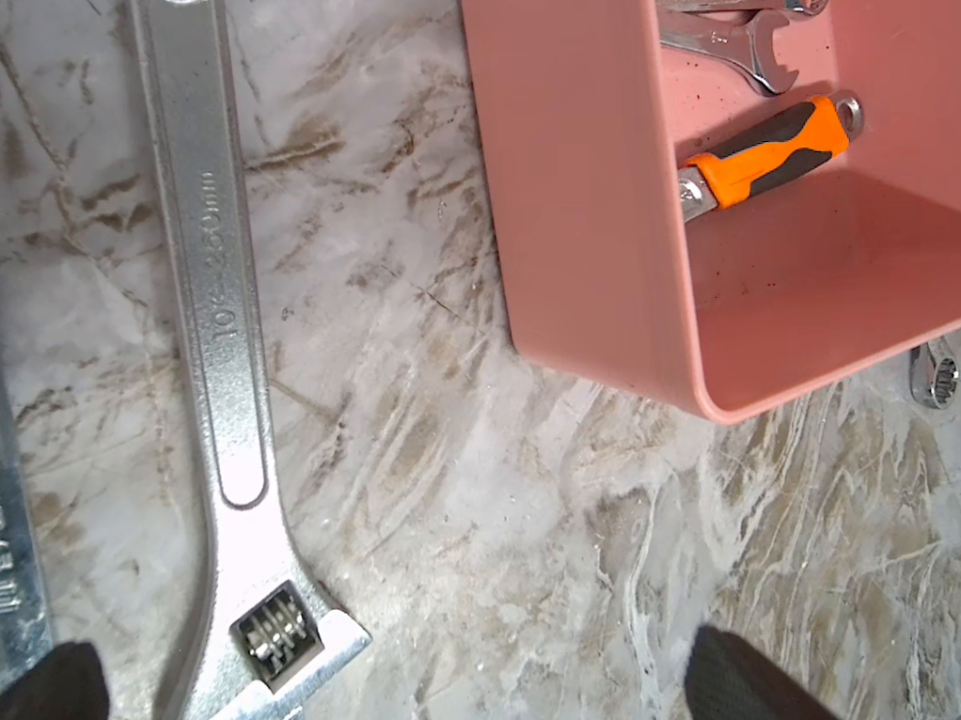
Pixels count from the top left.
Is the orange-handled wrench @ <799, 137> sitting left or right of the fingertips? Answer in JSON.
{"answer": "right"}
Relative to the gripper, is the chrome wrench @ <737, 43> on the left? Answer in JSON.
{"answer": false}
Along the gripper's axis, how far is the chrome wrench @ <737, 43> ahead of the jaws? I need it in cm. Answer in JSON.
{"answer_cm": 22.8}
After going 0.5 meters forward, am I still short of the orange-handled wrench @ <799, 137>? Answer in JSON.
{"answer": false}
